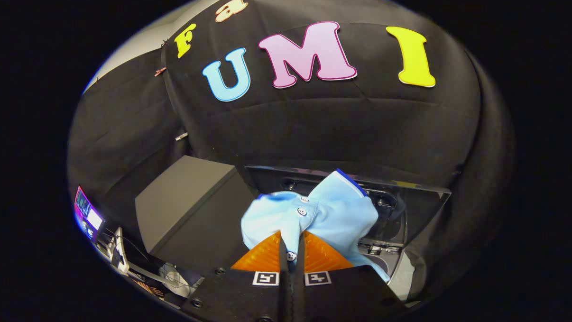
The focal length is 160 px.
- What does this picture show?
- It shows a gripper with orange fingers at a light blue cloth, in front of a black backdrop with colorful letters.
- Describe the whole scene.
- A fisheye view shows a gripper with orange fingers and black-and-white square markers at a piece of light blue fabric. A dark grey box-like object sits to the left, and there is some equipment around the fabric. Behind them hangs a black cloth with large colorful letters on it, including a blue U, a pink M and a yellow I.
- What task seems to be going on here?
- Handling a light blue cloth
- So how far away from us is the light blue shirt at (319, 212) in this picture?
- 140 millimeters
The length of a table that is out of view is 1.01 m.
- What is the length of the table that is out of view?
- The table is 1.01 m long.
